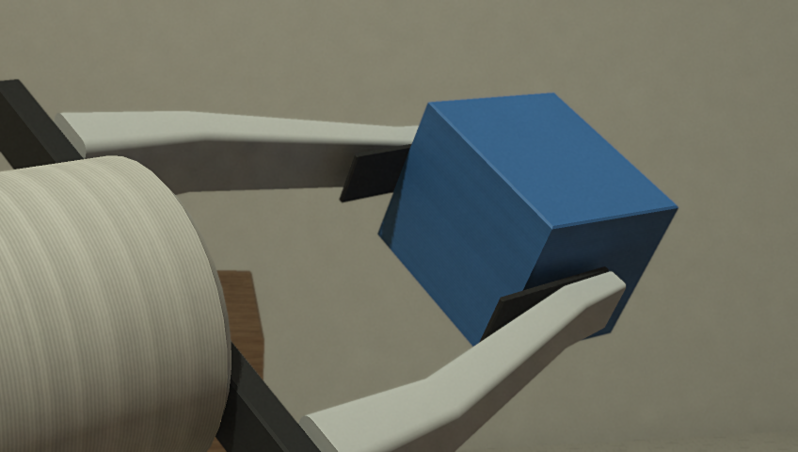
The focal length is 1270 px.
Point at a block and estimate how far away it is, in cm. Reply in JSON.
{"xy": [518, 205], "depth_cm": 27.0}
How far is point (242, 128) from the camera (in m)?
0.28
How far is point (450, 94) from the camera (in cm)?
327.4
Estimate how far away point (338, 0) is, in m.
3.15
